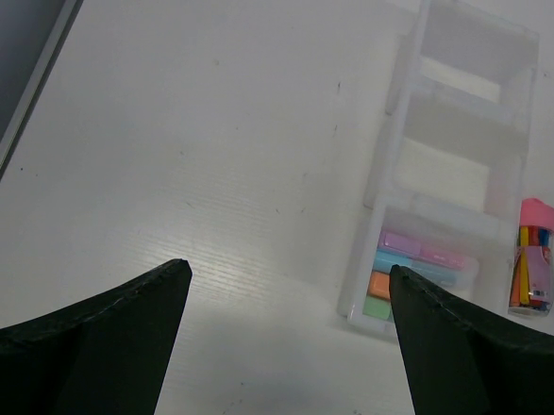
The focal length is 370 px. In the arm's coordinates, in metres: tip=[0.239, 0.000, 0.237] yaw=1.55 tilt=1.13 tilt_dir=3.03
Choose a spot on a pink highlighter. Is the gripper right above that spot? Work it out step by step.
Pink highlighter: at (393, 242)
Spot straight below the gripper: (251, 300)
Offset right in the picture ≈ 0.142 m
Offset up in the picture ≈ 0.061 m
Picture right, in the arm's axes = (cos(yaw), sin(yaw)) = (cos(1.55), sin(1.55)) = (0.021, 1.000)
Picture up, in the arm's axes = (-sin(yaw), cos(yaw)) = (-1.000, 0.021)
Move = offset right × picture right + offset up × picture up = 0.142 × (0.021, 1.000) + 0.061 × (-1.000, 0.021) = (-0.058, 0.143) m
Target = tip + move = (0.239, 0.000) + (-0.058, 0.143) = (0.181, 0.143) m
Distance to move = √((-0.058)² + 0.143²) = 0.154 m
Lined up (within 0.02 m)? 0.154 ≥ 0.02, so no
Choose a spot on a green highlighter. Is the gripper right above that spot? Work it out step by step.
Green highlighter: at (378, 308)
Spot straight below the gripper: (251, 300)
Offset right in the picture ≈ 0.125 m
Offset up in the picture ≈ -0.006 m
Picture right, in the arm's axes = (cos(yaw), sin(yaw)) = (cos(1.55), sin(1.55)) = (0.021, 1.000)
Picture up, in the arm's axes = (-sin(yaw), cos(yaw)) = (-1.000, 0.021)
Move = offset right × picture right + offset up × picture up = 0.125 × (0.021, 1.000) + (-0.006) × (-1.000, 0.021) = (0.009, 0.125) m
Target = tip + move = (0.239, 0.000) + (0.009, 0.125) = (0.248, 0.125) m
Distance to move = √(0.009² + 0.125²) = 0.125 m
Lined up (within 0.02 m)? 0.125 ≥ 0.02, so no
